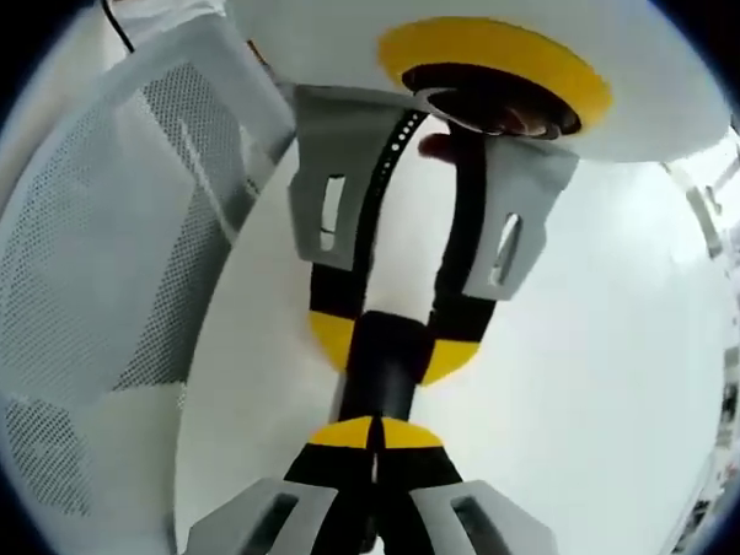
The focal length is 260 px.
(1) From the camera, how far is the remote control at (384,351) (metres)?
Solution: ~0.127 metres
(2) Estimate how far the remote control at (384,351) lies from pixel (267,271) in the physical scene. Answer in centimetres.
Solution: ~9.2 centimetres
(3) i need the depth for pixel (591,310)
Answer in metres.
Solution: ~0.164 metres
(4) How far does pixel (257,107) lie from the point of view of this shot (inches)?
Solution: ~7.0 inches
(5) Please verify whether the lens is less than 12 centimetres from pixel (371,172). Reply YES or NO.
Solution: YES
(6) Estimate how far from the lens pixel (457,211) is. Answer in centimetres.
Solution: ~8.9 centimetres
